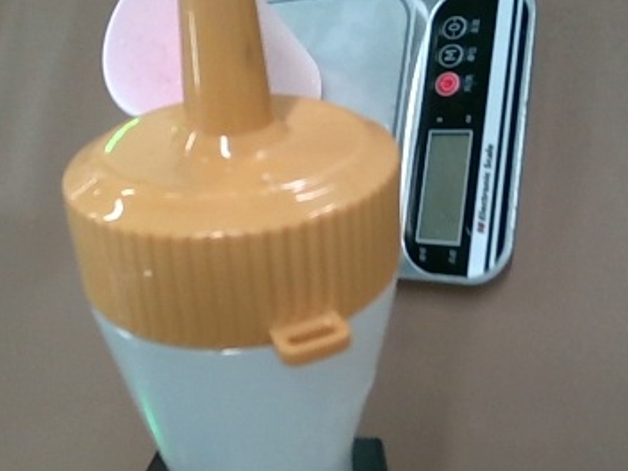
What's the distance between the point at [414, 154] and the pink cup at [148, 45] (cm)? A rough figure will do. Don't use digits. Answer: Thirteen centimetres
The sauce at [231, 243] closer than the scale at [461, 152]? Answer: Yes
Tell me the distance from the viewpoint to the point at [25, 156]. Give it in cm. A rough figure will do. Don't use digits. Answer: Fifty-one centimetres
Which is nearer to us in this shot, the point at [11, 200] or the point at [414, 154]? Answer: The point at [414, 154]
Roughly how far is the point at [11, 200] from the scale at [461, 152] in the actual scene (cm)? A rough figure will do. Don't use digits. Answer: Thirty-five centimetres
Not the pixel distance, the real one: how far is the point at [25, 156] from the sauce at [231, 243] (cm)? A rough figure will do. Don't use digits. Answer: Forty-eight centimetres
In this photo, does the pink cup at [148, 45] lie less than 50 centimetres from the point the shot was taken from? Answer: Yes
